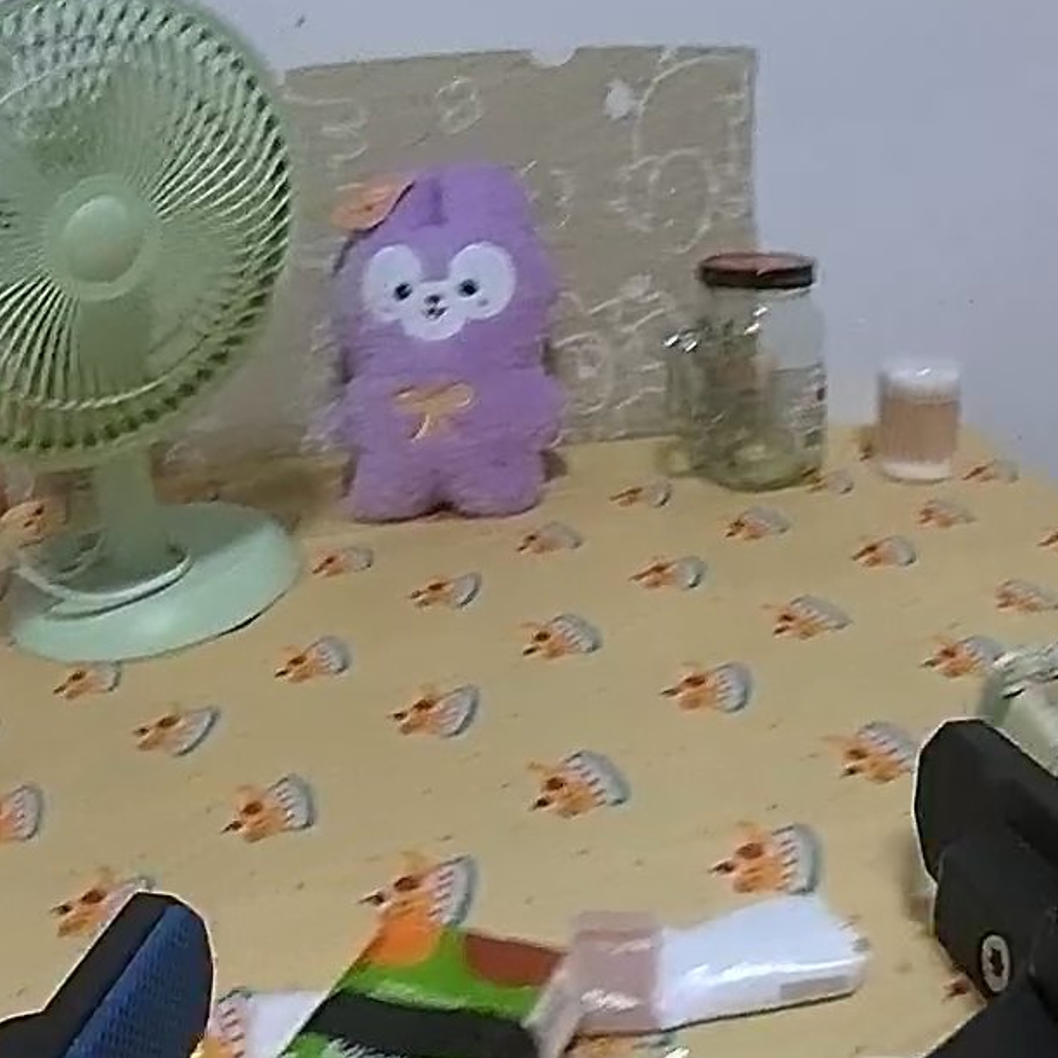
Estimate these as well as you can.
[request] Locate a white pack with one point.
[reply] column 761, row 956
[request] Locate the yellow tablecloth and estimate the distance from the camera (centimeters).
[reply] column 432, row 716, 45.0 cm
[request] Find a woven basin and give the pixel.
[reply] I don't see a woven basin.
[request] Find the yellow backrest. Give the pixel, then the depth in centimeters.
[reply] I can't spot any yellow backrest.
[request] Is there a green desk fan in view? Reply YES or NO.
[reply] YES
